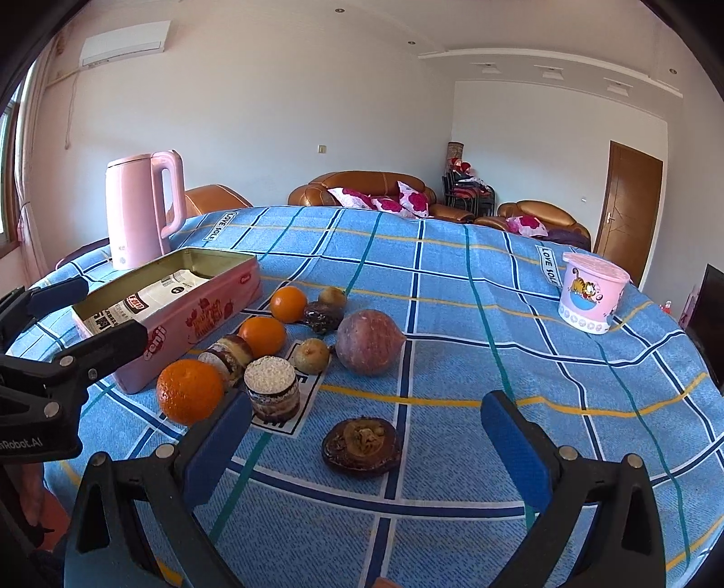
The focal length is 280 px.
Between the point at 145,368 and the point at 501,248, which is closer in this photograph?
the point at 145,368

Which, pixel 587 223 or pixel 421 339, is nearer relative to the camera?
pixel 421 339

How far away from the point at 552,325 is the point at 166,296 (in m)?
0.476

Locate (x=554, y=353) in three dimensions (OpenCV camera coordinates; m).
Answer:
(0.193, 0.042, 0.233)

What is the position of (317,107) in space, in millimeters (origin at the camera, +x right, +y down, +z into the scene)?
(-480, -2060, 2230)

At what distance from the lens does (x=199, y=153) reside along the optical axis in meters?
1.712

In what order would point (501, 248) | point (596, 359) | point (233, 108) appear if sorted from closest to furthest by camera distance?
point (596, 359) < point (501, 248) < point (233, 108)

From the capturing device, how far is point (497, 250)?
40.2 centimetres

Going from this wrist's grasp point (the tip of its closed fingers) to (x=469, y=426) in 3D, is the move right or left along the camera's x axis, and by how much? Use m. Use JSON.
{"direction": "right", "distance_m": 0.065}

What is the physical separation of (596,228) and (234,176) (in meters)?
4.375

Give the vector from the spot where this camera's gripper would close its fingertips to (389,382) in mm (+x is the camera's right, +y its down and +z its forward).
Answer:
(17, 15, 67)

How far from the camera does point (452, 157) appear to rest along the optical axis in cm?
378.8

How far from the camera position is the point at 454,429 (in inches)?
6.13

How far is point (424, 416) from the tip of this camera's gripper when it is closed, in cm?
6.2

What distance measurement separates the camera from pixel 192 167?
1.726 m

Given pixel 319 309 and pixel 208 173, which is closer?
pixel 319 309

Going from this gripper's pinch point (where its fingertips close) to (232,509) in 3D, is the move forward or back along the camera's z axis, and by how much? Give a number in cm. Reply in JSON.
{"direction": "back", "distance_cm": 2.7}

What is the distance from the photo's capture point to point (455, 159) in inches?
141.23

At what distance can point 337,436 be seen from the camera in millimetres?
132

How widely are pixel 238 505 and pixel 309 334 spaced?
0.160 meters

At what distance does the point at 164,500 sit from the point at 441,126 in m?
4.689

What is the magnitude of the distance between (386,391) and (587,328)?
0.279 m

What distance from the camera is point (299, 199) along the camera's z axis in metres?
2.370

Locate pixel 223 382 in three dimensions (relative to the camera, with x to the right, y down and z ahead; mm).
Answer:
(-93, 47, 161)

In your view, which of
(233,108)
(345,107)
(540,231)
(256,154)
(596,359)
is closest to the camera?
(596,359)

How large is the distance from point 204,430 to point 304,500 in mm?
73

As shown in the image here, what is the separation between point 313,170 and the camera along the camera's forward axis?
8.376 ft
